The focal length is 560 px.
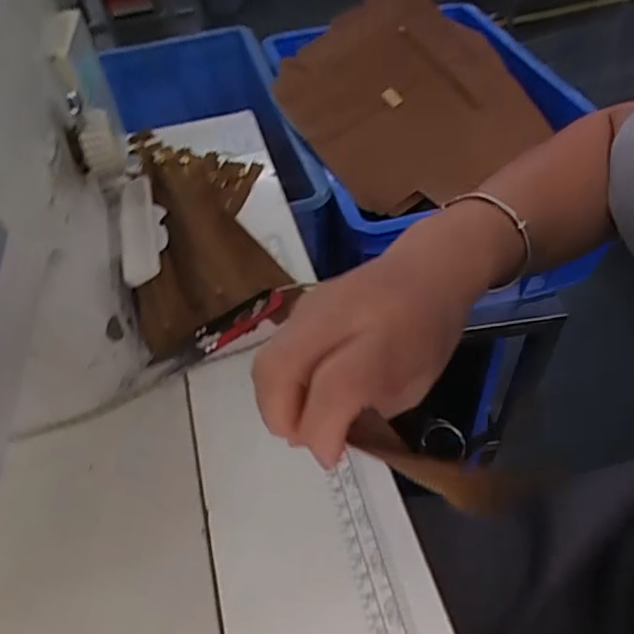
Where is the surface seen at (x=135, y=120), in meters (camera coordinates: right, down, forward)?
(-0.356, -0.385, 1.093)

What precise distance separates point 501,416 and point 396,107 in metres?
0.538

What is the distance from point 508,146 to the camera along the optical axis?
0.746m

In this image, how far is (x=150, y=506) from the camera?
33.4 cm

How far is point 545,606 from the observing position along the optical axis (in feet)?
1.314

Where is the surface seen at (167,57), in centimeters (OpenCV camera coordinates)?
(-25.3, -43.9, 94.2)

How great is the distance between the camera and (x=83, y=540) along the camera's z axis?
1.054 ft

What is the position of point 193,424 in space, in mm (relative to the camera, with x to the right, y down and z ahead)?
(-81, 71, 366)

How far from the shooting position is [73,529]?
0.325m

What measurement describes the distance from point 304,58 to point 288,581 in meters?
0.634

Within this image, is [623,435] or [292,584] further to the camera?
[623,435]

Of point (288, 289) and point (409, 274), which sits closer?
point (409, 274)

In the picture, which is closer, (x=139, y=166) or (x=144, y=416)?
(x=144, y=416)

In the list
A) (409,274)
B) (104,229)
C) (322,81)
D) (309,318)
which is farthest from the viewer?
(322,81)

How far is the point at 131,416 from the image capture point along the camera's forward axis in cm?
37.2

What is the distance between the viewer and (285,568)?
353mm

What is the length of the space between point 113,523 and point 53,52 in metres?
0.292

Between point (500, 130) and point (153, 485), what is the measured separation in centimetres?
60.3

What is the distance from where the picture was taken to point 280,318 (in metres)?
0.418

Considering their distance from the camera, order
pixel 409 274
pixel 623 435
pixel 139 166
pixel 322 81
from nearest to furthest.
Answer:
1. pixel 409 274
2. pixel 139 166
3. pixel 322 81
4. pixel 623 435

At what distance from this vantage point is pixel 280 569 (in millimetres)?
353

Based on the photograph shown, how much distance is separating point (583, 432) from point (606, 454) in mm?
60

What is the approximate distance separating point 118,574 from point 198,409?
10.8 cm
